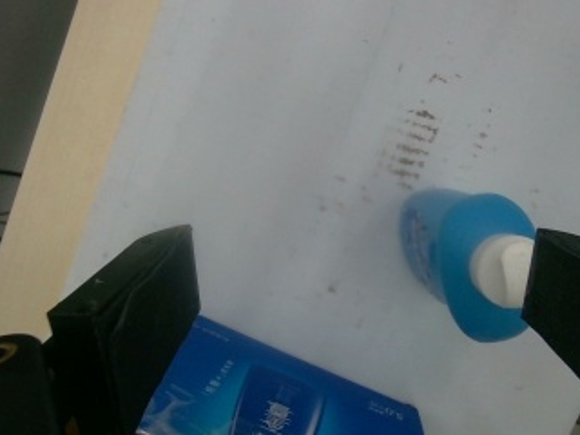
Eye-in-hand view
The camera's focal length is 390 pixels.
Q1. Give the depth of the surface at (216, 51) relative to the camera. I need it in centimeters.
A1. The surface at (216, 51) sits about 36.9 centimeters away.

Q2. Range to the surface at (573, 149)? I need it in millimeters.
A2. About 328 millimeters.

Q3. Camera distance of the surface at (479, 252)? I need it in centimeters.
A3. Estimated at 17.3 centimeters.

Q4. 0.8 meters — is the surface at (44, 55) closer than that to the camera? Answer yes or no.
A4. No

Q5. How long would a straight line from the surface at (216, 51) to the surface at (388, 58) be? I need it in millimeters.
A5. It comes to 158 millimeters.

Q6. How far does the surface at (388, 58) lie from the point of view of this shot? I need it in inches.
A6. It's roughly 13.6 inches from the lens.

